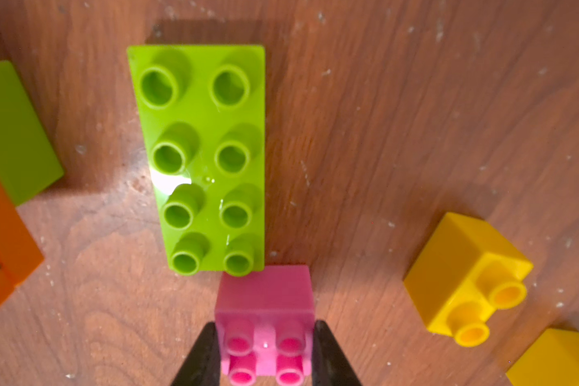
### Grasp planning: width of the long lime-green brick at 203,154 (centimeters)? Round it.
3

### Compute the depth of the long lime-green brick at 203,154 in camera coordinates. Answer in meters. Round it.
0.07

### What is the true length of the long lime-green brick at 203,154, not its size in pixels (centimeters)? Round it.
6

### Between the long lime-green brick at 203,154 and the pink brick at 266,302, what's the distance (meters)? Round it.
0.05

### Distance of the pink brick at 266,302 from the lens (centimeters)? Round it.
9

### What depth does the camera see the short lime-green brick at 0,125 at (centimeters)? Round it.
7

